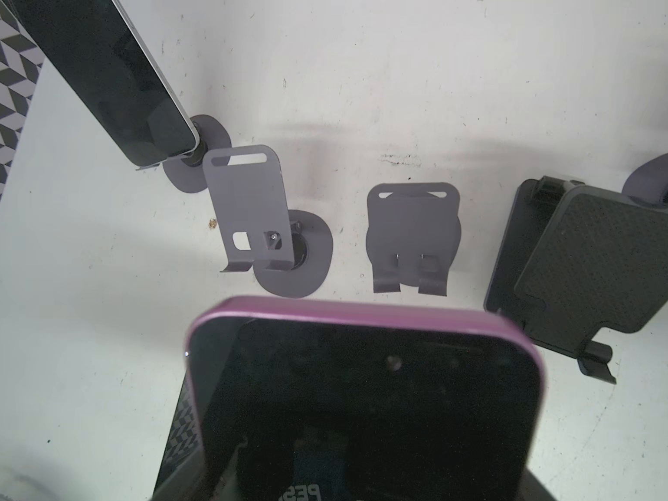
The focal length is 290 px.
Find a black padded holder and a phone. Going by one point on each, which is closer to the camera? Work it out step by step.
Black padded holder: at (599, 253), depth: about 15.3 cm
Phone: at (84, 33), depth: about 20.6 cm
Compare the depths: 15.3 < 20.6
Answer: black padded holder
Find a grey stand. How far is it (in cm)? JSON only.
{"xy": [414, 235], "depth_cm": 20.1}
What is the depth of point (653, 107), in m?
0.240
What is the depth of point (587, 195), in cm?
14.4
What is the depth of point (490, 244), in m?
0.252
